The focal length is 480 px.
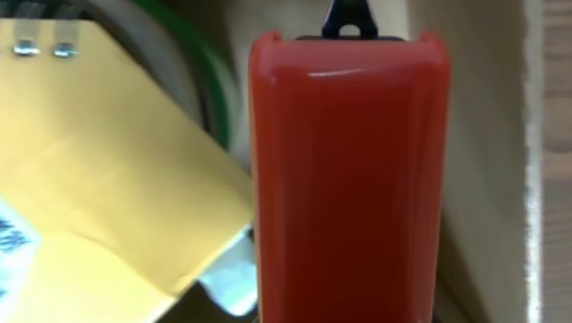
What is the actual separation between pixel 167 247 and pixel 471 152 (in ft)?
0.298

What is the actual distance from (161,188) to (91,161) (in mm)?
16

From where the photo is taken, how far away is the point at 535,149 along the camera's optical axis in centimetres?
11.0

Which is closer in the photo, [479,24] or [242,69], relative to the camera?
[479,24]

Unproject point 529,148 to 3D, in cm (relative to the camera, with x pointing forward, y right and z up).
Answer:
(10.9, 5.8, 0.3)

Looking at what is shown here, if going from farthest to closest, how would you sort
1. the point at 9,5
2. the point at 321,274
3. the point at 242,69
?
the point at 242,69 > the point at 9,5 > the point at 321,274

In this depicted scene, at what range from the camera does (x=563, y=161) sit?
0.700ft

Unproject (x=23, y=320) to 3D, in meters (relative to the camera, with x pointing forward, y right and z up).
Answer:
(0.117, -0.061, -0.037)

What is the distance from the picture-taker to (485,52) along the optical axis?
126 mm

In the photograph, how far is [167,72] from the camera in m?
0.130

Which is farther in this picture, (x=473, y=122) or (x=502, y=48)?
(x=473, y=122)

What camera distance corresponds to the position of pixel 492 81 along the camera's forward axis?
12.4 centimetres

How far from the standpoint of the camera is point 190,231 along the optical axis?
0.116 metres

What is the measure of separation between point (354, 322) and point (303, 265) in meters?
0.010

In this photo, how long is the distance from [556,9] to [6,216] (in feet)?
0.697

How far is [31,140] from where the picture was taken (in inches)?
4.49

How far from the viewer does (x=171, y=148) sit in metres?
0.118

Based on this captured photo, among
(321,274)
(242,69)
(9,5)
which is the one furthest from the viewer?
(242,69)

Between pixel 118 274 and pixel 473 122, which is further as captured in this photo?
pixel 473 122

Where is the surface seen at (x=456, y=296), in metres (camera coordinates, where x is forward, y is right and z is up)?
(0.171, 0.063, -0.050)

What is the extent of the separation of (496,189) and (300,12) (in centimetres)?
11.1

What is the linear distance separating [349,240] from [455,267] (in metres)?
0.125

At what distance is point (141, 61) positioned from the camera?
127 mm
